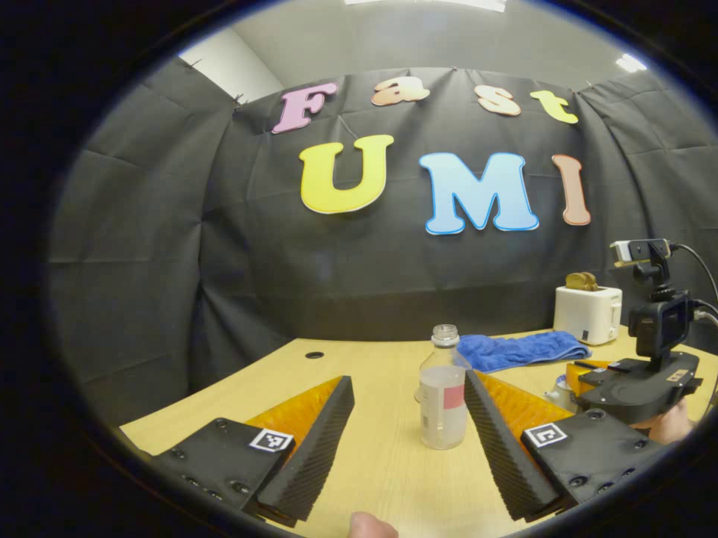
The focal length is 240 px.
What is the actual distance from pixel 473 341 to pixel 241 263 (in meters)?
0.88

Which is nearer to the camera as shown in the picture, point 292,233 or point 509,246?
point 509,246

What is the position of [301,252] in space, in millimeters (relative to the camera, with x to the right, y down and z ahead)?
(-204, -64, 821)

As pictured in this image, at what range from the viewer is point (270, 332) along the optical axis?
880 mm

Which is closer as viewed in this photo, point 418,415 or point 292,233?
point 418,415

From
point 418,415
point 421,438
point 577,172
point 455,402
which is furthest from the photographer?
point 577,172

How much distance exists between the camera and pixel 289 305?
2.779 feet

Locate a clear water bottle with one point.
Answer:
[443, 397]

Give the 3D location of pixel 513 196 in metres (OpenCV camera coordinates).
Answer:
(0.493, -0.281, 0.631)

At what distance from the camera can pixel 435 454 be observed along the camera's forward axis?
22.9 cm

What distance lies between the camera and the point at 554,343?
441 mm

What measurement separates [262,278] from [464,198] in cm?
78.1

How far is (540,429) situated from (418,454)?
0.30 m

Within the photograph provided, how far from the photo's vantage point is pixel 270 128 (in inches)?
34.09

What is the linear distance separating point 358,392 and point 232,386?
327 millimetres

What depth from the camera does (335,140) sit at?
2.577ft

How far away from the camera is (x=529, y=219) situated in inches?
24.41

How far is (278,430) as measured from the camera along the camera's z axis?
0.252 ft
